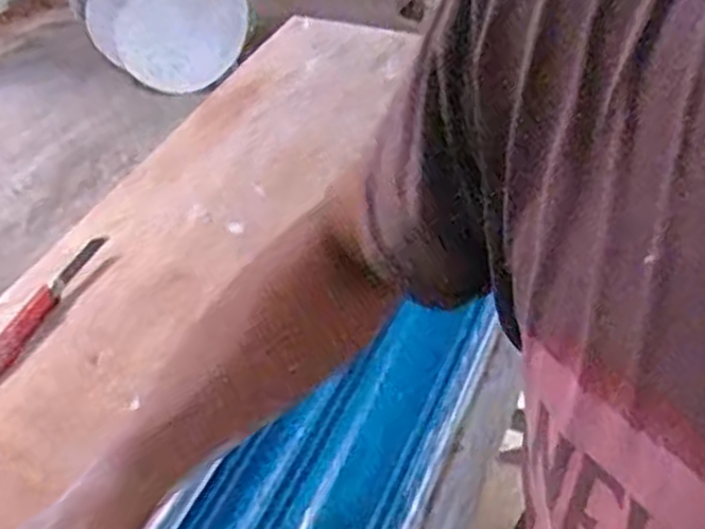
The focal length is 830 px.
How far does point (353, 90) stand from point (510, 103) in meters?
1.053

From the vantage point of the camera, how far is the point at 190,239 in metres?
1.072

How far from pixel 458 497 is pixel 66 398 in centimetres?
42.6

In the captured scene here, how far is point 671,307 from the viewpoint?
23.2cm

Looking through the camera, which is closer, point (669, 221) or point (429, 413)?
point (669, 221)

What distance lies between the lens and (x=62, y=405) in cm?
87.9

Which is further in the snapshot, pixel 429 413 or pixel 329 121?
pixel 329 121

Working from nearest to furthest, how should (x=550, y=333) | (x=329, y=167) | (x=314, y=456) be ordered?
(x=550, y=333) → (x=314, y=456) → (x=329, y=167)

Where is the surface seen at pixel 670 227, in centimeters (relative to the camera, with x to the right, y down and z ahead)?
(8.8, -1.0, 22.7)

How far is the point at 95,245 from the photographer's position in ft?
3.407

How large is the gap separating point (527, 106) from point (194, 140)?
98.5 centimetres

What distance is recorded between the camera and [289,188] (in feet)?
3.797

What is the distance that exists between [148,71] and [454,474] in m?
2.364

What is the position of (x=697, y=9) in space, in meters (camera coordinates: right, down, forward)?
(0.093, -0.069, 0.220)

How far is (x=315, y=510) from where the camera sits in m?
0.702

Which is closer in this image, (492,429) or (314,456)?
(314,456)

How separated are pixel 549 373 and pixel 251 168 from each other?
0.920 m

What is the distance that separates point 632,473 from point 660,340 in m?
0.051

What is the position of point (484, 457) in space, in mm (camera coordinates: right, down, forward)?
(130, 190, 810)

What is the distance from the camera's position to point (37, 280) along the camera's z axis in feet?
3.383

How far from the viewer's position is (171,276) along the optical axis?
3.376 feet

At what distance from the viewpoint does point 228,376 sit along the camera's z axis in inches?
17.77

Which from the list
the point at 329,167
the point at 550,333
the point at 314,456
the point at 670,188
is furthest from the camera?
the point at 329,167
